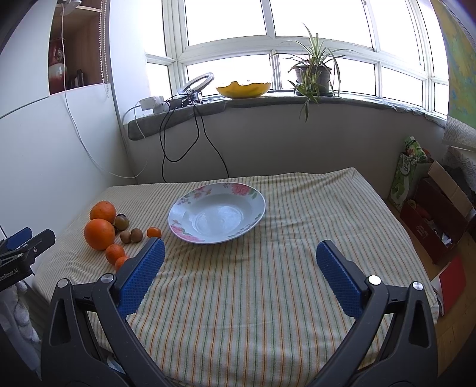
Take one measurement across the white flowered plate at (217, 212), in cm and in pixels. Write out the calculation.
True size ≈ 17.5 cm
Edge pixels: (168, 222), (265, 203)
Apparent size = sqrt((265 - 168)^2 + (222 - 203)^2) = 99 px
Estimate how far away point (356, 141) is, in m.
0.566
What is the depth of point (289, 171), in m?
0.656
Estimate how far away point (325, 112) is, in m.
0.534
